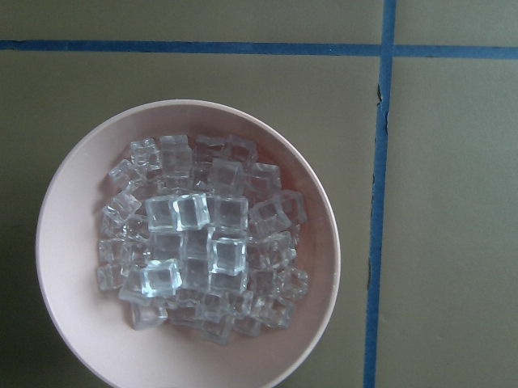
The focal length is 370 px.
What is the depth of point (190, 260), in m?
0.286
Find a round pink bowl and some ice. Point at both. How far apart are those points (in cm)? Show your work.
Round pink bowl: pixel (164, 356), depth ≈ 29.0 cm
Ice: pixel (146, 317), depth ≈ 29.7 cm
Difference in the image plane ≈ 3.2 cm
Depth difference = 29.7 − 29.0 = 0.7 cm
Straight-line distance = √(difference in the image plane² + depth difference²) = √(3.2² + 0.7²) = 3.3 cm
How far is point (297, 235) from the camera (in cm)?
28.5
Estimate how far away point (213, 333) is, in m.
0.301
